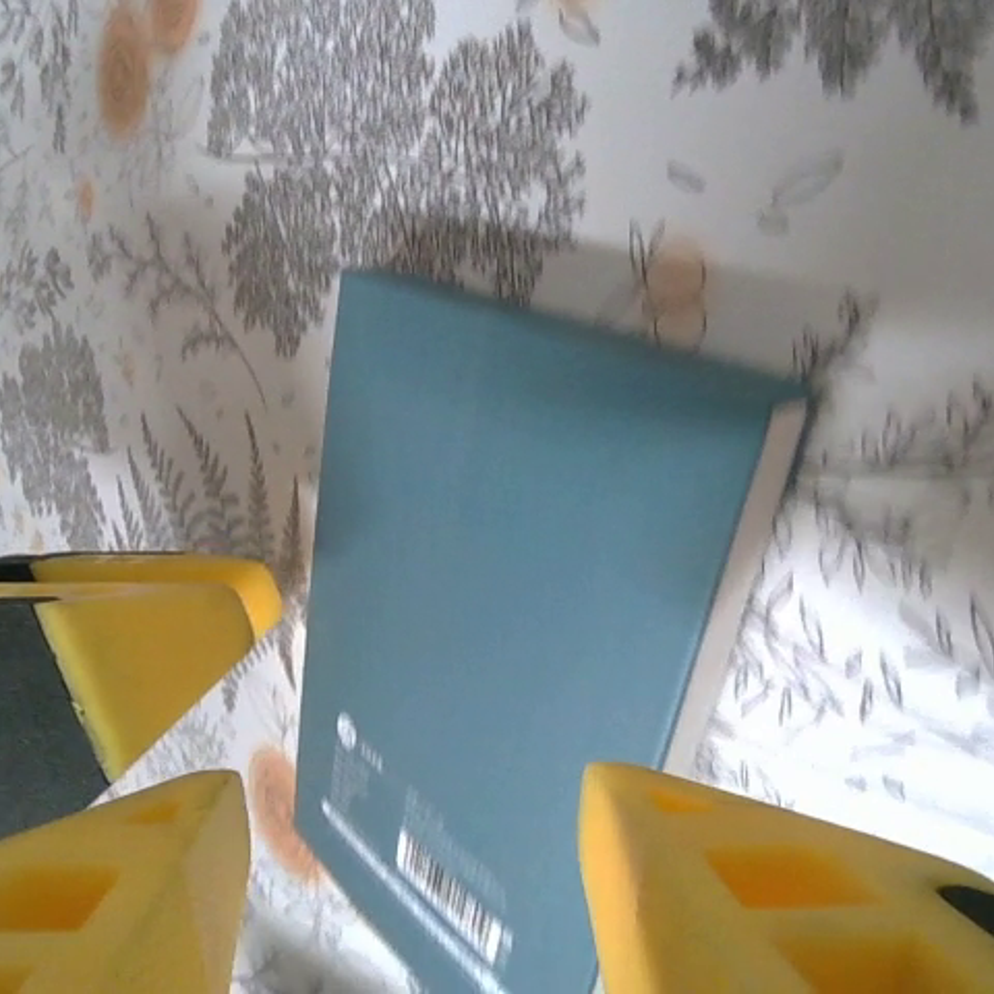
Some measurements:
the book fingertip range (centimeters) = 5.1
